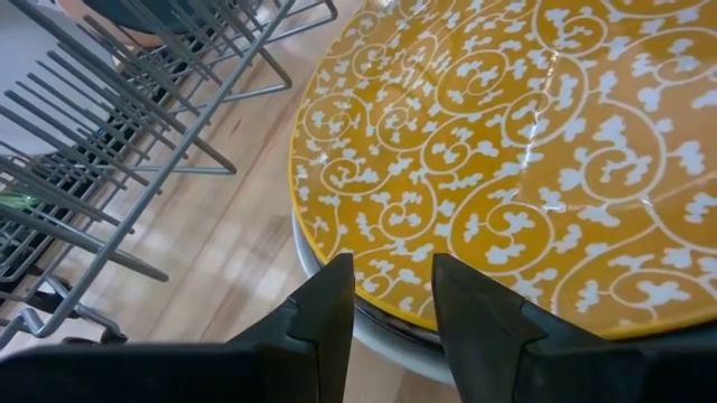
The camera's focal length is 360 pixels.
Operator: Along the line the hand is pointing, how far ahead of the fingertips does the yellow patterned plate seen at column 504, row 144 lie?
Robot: approximately 37 millimeters
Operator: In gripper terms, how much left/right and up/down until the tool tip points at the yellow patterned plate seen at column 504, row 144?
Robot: right: 42 millimeters, up: 31 millimeters
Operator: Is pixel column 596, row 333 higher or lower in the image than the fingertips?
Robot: lower
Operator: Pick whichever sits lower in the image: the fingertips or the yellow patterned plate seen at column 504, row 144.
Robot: the fingertips
